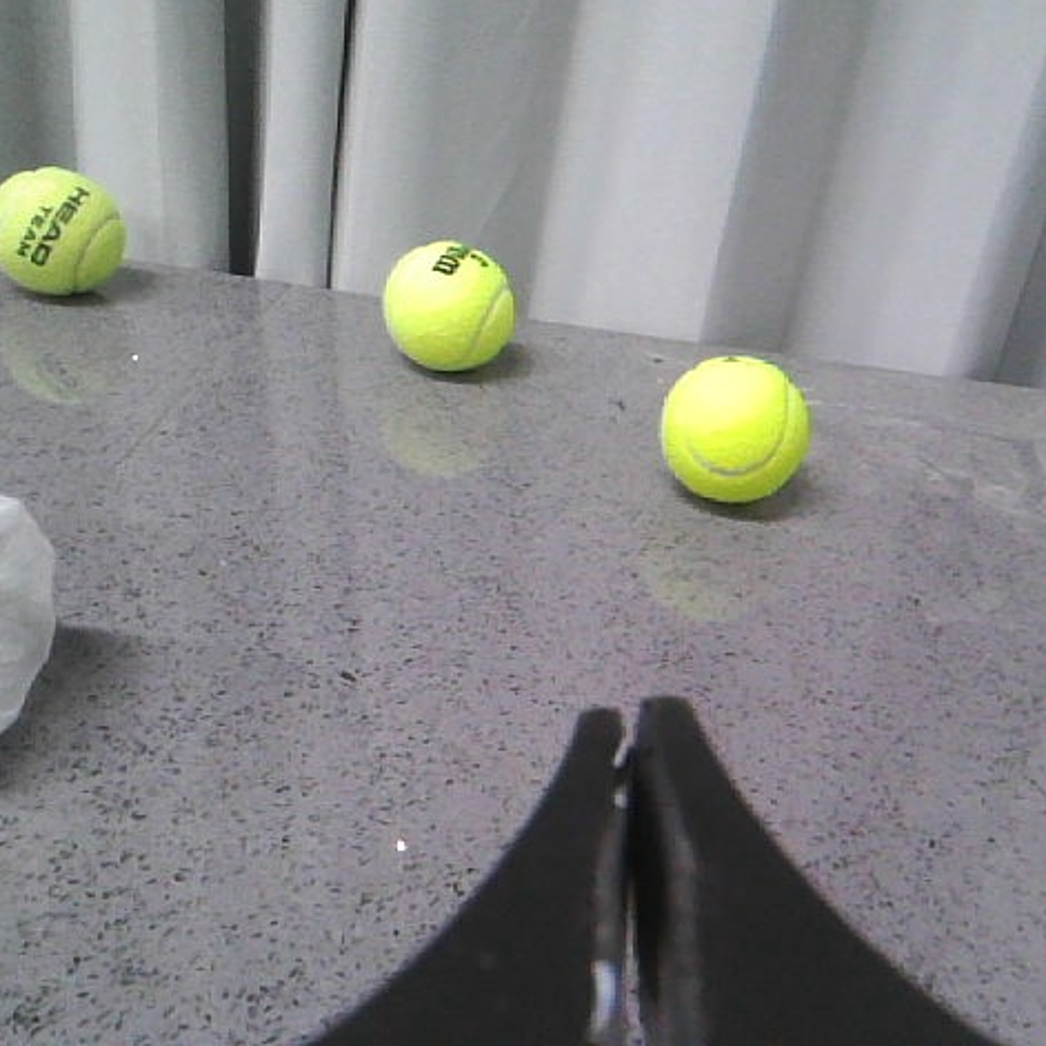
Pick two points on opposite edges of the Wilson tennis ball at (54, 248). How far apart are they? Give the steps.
Real size ≈ 6.5 cm
Edge pixels: (54, 167), (54, 294)
Size in the image = 294 − 167 = 127 px
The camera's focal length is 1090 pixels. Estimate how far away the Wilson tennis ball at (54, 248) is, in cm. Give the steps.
Distance = focal length × real size ÷ size in the image = 1090 × 6.5 ÷ 127 = 55.8 cm
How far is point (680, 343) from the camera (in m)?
0.679
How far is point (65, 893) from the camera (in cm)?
27.2
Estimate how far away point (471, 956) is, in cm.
7.0
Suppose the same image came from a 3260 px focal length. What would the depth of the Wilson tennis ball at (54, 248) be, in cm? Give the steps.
Distance = focal length × real size ÷ size in the image = 3260 × 6.5 ÷ 127 = 166.9 cm
